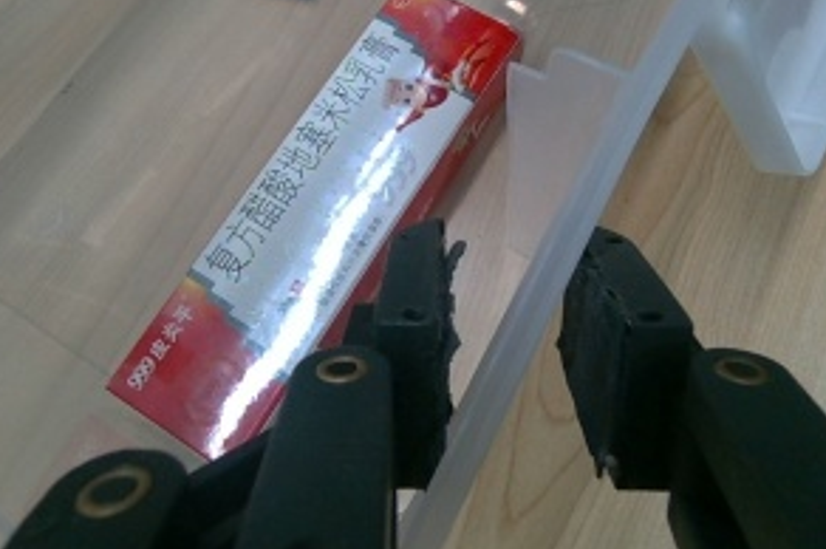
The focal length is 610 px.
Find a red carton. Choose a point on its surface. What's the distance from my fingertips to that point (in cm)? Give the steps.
Where the fingertips would meet: pixel (500, 273), depth ≈ 11.2 cm
Red carton: pixel (366, 159), depth ≈ 16.8 cm
Ahead = object depth - fingertip depth = 16.8 - 11.2 = 5.6 cm
Right of the fingertips ≈ -3.1 cm
Down from the fingertips ≈ -2.8 cm
Distance = sqrt(ahead^2 + right^2 + down^2) = sqrt(5.6^2 + (-3.1)^2 + (-2.8)^2) = 7.0 cm
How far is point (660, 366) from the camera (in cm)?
7.4
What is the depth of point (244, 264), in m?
0.160
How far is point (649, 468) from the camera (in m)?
0.078
